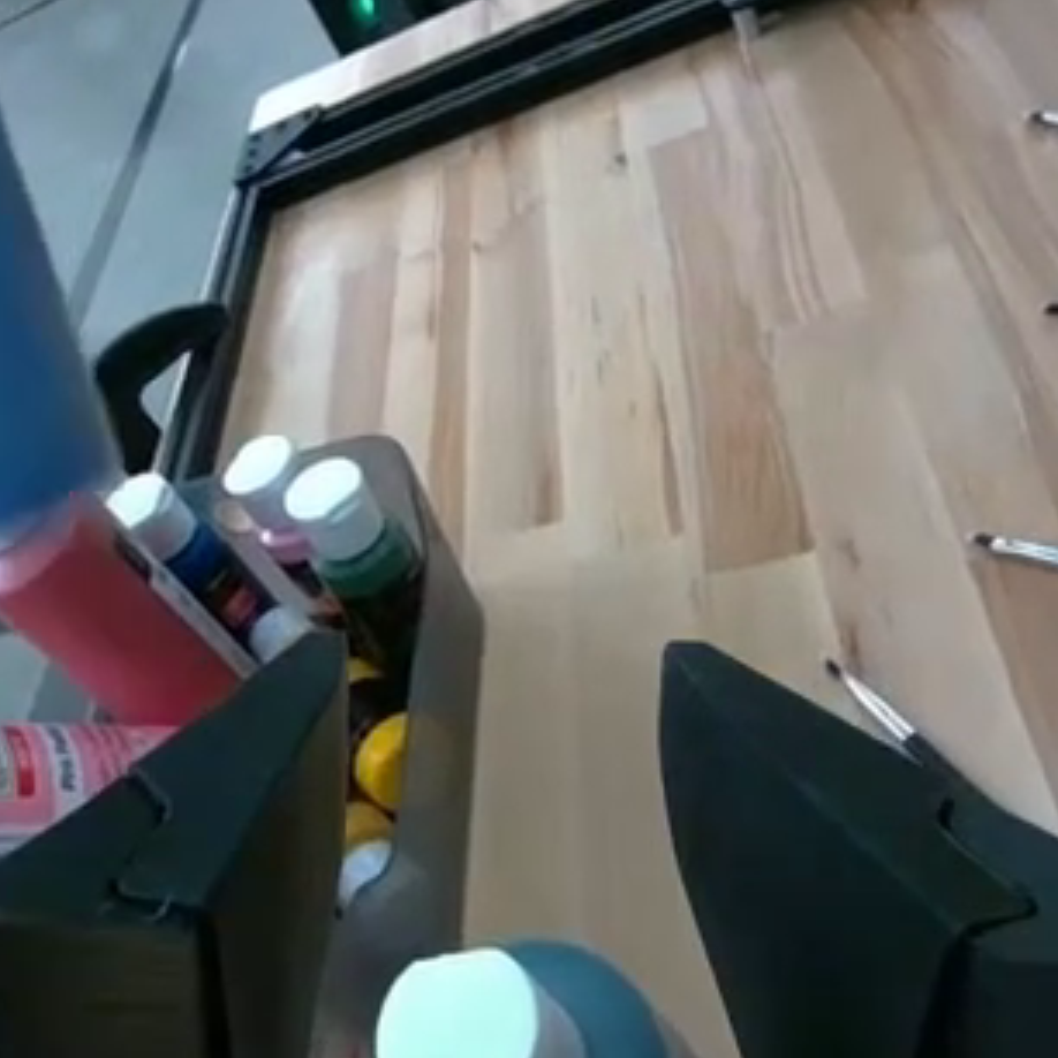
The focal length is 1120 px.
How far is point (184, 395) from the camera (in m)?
0.61
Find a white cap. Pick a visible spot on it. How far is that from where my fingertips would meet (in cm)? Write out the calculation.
Where the fingertips would meet: at (512, 710), depth ≈ 11.0 cm
White cap: at (482, 1045), depth ≈ 16.5 cm
Ahead = object depth − fingertip depth = 16.5 − 11.0 = 5.5 cm
Right of the fingertips ≈ 0.1 cm
Down from the fingertips ≈ 6.0 cm
Total distance = √(ahead² + right² + down²) = √(5.5² + 0.1² + 6.0²) = 8.1 cm
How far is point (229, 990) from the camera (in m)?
0.06
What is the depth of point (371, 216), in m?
0.68
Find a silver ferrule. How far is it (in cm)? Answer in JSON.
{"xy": [1042, 554], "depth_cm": 34.7}
